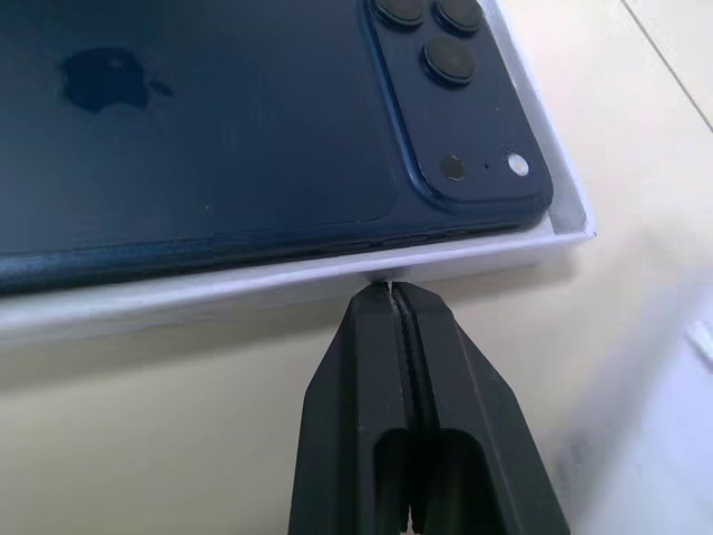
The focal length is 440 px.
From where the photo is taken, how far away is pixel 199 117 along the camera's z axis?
87mm

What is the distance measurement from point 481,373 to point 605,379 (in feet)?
0.266

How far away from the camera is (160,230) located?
76 millimetres

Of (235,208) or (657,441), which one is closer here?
(235,208)

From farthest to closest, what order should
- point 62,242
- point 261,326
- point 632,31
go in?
point 632,31, point 261,326, point 62,242

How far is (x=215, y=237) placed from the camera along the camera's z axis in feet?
0.259

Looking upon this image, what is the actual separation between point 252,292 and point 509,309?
0.077m

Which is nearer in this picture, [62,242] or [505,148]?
[62,242]

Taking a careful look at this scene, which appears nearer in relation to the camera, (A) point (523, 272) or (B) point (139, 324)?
(B) point (139, 324)

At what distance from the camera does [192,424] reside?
92mm

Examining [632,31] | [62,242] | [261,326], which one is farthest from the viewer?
[632,31]

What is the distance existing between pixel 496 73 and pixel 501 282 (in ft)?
0.195

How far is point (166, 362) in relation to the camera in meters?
0.093

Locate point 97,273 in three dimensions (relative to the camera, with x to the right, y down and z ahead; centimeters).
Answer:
(-4.2, 0.1, 7.2)

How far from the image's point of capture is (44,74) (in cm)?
8.1

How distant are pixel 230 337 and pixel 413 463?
0.169ft

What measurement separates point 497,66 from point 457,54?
0.62 inches

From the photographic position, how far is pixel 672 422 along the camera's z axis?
0.404ft

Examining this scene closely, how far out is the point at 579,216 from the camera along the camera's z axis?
0.404 feet

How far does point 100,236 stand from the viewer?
0.073m

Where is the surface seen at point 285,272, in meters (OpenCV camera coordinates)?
(-0.012, 0.001, 0.085)

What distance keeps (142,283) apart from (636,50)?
24.6 cm

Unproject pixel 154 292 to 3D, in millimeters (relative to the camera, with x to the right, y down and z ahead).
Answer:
(-34, 4, 77)
